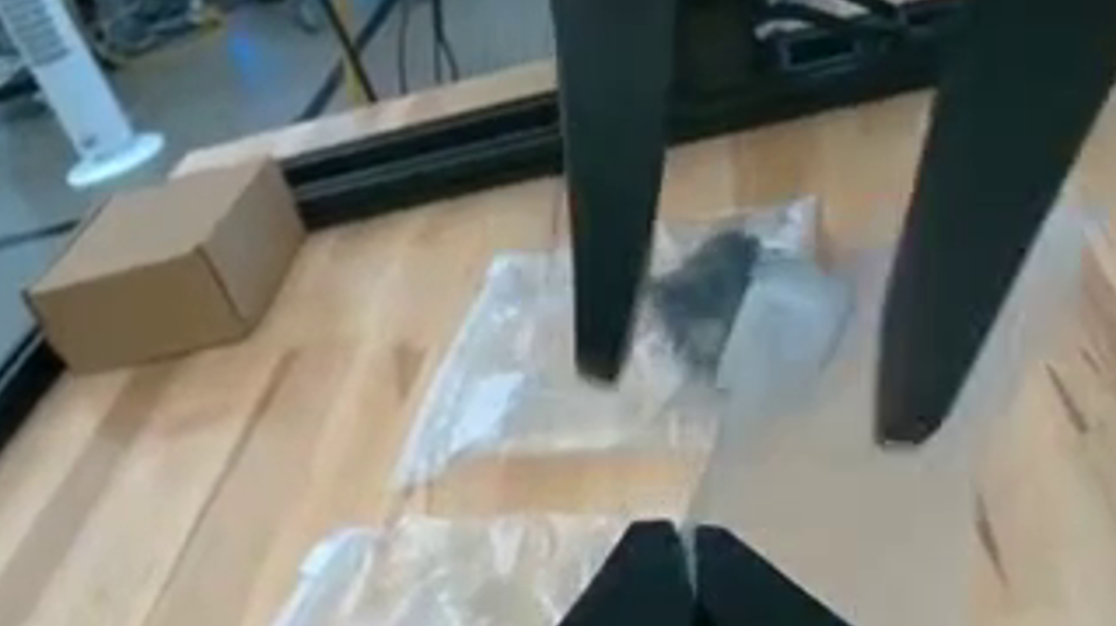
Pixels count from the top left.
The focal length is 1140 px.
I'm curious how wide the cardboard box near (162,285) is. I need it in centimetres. 14.3
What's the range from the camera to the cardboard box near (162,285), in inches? 21.5
